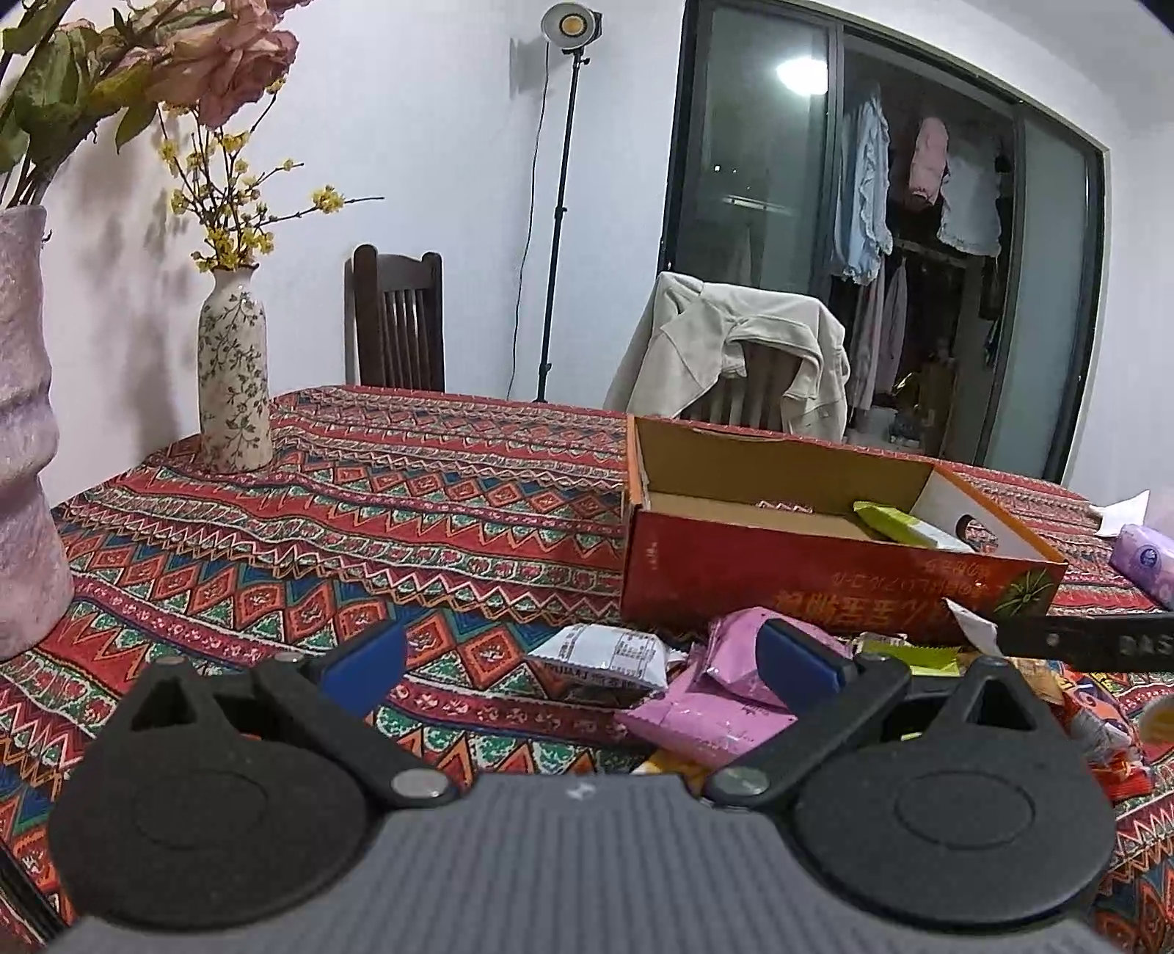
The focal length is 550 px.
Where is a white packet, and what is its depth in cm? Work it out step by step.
Location: (609, 657)
Edges: (538, 646), (665, 665)
Size in the image = sqrt((665 - 538)^2 + (665 - 646)^2) = 128 px
Physical size: about 5.7 cm
Depth = focal length * physical size / size in the image = 550 * 5.7 / 128 = 24.5 cm
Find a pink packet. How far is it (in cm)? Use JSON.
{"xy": [731, 667], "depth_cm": 22.8}
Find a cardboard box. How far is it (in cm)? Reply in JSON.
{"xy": [706, 555], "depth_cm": 28.9}
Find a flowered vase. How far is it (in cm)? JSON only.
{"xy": [234, 356], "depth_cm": 41.2}
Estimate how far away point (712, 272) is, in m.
2.048
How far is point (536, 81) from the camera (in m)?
1.543
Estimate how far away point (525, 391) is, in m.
1.966
